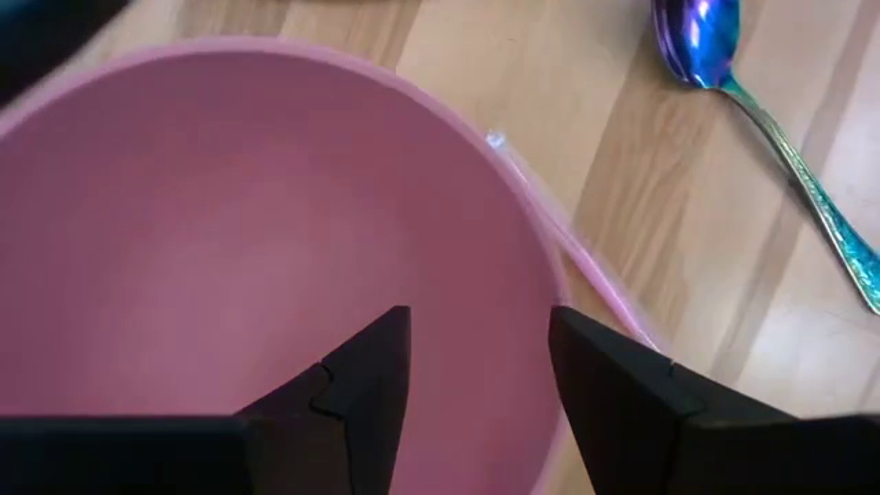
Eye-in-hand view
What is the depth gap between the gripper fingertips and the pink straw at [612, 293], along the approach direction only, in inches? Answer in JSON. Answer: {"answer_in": 2.8}
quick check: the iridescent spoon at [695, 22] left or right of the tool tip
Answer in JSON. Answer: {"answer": "right"}
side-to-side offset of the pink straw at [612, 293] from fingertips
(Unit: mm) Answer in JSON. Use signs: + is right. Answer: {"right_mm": 60}
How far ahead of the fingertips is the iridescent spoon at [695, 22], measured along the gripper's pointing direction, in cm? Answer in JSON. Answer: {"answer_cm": 8.8}
